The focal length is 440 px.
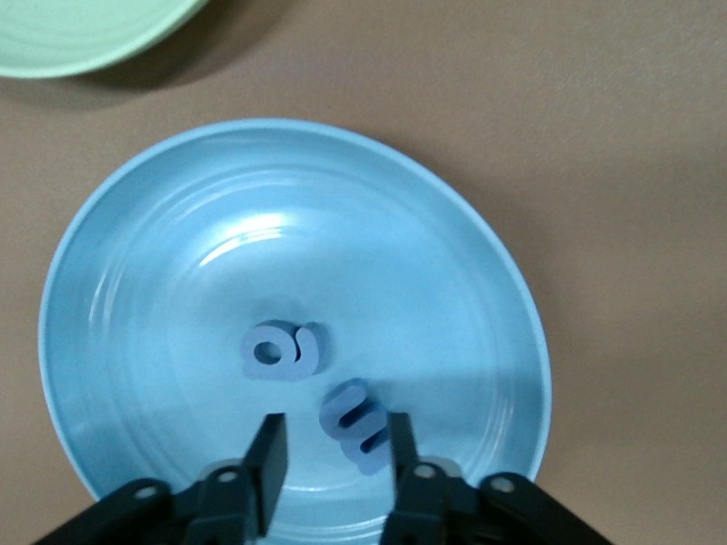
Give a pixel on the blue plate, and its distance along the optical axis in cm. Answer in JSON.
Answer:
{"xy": [375, 227], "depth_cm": 17.3}

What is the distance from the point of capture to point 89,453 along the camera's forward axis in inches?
7.59

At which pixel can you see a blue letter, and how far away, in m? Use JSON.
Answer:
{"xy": [354, 426], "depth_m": 0.184}

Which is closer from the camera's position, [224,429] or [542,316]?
[542,316]

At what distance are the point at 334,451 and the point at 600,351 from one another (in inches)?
4.77

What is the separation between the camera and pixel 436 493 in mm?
106

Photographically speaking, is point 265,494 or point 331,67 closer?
point 265,494

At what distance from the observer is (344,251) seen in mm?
177

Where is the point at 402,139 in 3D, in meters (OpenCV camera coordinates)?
(0.014, -0.052, 0.170)

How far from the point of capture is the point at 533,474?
162 mm

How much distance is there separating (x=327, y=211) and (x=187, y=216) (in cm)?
5.8

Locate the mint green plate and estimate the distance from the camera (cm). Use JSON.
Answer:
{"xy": [80, 27], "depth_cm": 16.9}

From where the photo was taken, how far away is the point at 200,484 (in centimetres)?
11.4

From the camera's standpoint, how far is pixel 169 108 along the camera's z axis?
180 mm

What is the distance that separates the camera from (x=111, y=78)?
0.180 metres

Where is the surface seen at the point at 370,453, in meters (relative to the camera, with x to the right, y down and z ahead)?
(0.002, 0.076, 0.185)

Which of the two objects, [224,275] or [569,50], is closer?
[569,50]

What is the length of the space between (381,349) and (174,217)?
101 millimetres

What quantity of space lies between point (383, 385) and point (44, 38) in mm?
191

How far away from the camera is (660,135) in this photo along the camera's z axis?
0.156 meters
